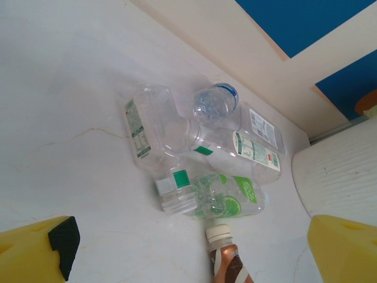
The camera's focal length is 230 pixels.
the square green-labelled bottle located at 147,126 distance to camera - 10.5 in
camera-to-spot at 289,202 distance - 20.3 in
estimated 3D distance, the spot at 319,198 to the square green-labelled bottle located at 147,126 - 18.4 in
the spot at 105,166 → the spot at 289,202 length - 16.6 in
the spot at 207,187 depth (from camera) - 11.4 in
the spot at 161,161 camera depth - 10.5 in
